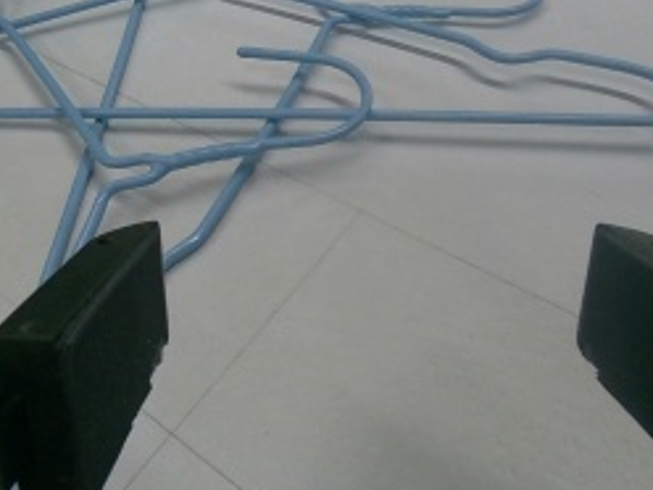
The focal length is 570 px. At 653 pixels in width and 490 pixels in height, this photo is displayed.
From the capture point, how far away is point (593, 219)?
18.7 cm

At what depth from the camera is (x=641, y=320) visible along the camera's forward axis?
0.273 ft

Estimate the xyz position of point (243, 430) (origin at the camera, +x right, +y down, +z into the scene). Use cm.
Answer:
(-2.2, 4.9, 15.3)

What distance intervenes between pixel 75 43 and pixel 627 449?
27.3cm

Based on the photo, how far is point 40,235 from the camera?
19.9cm

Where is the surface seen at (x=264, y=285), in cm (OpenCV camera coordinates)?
(-1.9, 1.3, 18.0)

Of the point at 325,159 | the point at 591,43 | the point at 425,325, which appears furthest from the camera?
the point at 591,43

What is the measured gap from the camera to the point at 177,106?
236 mm

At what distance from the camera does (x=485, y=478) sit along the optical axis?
0.463ft

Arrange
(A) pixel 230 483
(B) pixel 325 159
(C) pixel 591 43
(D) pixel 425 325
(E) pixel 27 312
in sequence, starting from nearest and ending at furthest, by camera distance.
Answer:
(E) pixel 27 312
(A) pixel 230 483
(D) pixel 425 325
(B) pixel 325 159
(C) pixel 591 43

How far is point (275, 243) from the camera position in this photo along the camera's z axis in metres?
0.19

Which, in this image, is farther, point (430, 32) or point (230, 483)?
point (430, 32)

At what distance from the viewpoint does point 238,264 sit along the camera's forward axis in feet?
0.61

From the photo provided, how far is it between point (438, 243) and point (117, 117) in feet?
0.45

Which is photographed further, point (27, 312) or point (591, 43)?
point (591, 43)

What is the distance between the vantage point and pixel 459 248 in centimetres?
18.3

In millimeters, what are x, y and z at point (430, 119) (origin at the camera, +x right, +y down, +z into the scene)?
(40, -48, 218)

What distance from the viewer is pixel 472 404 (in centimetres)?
15.3

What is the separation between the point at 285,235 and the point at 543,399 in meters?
0.09

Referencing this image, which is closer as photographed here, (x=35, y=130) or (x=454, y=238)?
(x=454, y=238)

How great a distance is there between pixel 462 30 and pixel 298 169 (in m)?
0.11

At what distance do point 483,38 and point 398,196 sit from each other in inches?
4.00

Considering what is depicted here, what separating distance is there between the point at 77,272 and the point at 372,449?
96 millimetres
